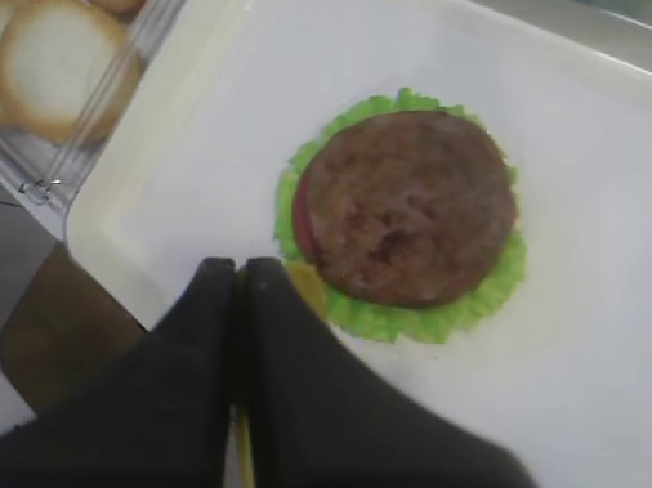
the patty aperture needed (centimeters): 9.9
